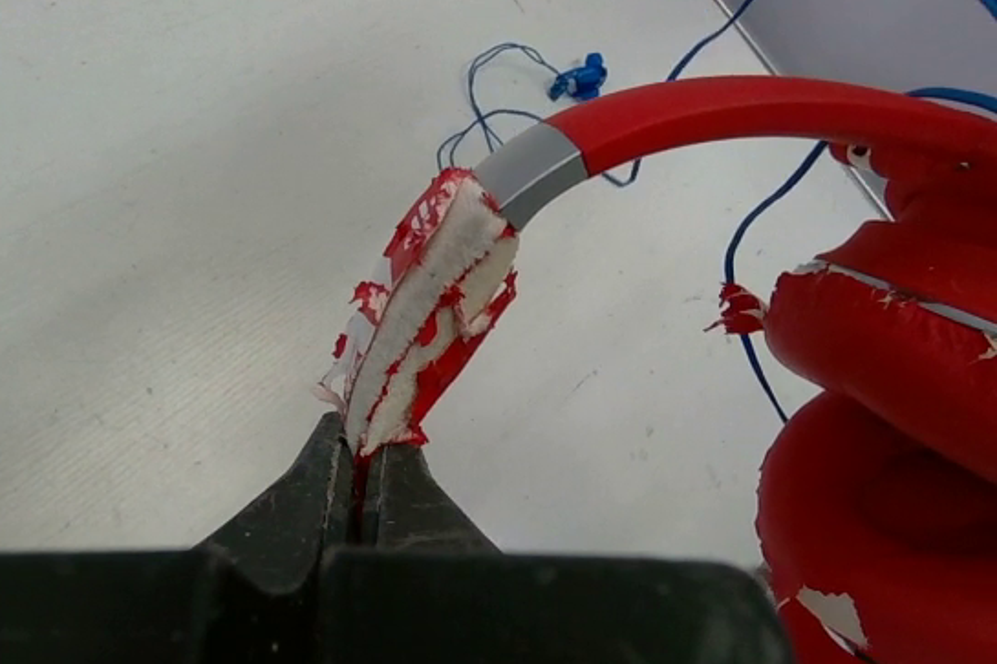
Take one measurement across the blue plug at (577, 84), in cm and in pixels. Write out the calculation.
Actual span ≈ 4.1 cm
Opposite edges: (553, 100), (604, 68)
Span in the image = √((604 − 553)² + (100 − 68)²) = 60 px
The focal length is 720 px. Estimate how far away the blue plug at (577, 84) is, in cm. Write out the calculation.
Distance = focal length × actual span / span in the image = 720 × 4.1 / 60 = 49.2 cm
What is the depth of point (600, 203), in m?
0.46
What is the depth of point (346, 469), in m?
0.11
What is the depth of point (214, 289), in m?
0.34
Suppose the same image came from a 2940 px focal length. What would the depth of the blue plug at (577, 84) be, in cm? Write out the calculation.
Distance = focal length × actual span / span in the image = 2940 × 4.1 / 60 = 200.9 cm
